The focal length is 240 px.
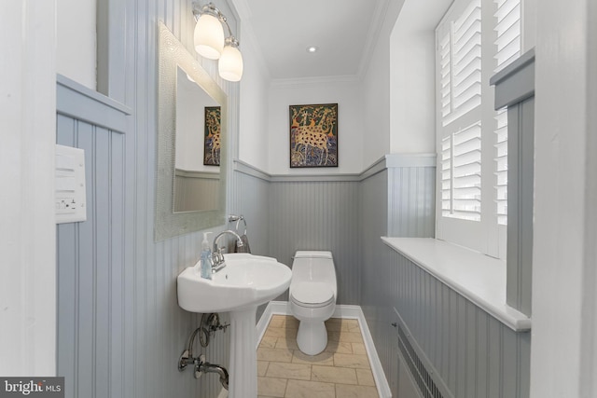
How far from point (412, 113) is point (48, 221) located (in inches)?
65.4

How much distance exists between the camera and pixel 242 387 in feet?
3.72

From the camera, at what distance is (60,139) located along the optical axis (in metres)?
0.55

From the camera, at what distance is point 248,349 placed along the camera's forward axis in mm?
1150

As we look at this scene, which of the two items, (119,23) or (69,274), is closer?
(69,274)

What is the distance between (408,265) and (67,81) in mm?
1321

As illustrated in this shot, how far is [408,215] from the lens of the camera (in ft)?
4.88

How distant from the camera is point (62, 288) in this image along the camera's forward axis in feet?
1.81

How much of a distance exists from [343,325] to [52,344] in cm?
230

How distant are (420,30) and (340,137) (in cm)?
113

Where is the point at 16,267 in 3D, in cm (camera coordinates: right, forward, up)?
(-35, 30, -9)

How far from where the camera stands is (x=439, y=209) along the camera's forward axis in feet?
4.65

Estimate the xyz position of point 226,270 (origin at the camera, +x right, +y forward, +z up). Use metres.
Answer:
(-0.36, 1.21, -0.36)

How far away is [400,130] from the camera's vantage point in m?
1.50

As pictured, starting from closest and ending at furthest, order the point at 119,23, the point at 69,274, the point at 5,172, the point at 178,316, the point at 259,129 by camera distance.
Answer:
1. the point at 5,172
2. the point at 69,274
3. the point at 119,23
4. the point at 178,316
5. the point at 259,129

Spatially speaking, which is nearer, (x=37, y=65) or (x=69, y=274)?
(x=37, y=65)

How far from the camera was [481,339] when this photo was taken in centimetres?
63

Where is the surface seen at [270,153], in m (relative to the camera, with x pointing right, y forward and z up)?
(-0.30, 2.55, 0.48)

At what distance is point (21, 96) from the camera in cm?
31

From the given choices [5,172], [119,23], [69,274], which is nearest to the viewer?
[5,172]

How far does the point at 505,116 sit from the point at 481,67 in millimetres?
306

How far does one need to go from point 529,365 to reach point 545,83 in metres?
0.54
